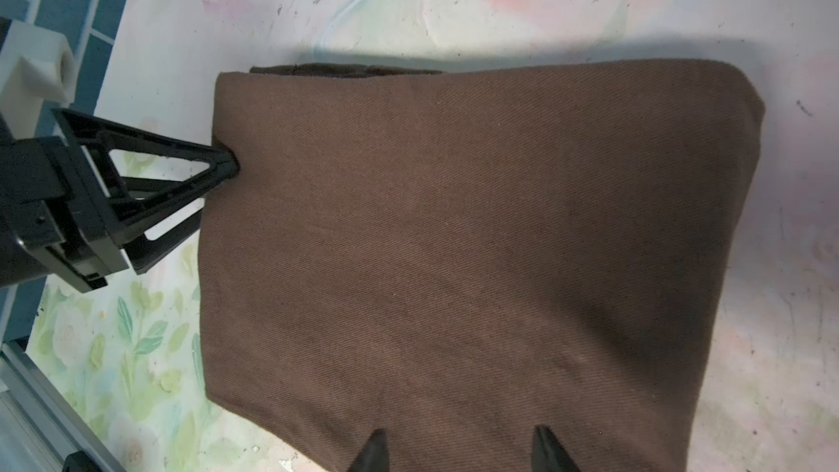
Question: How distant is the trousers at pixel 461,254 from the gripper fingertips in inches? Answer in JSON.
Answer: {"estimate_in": 4.2}

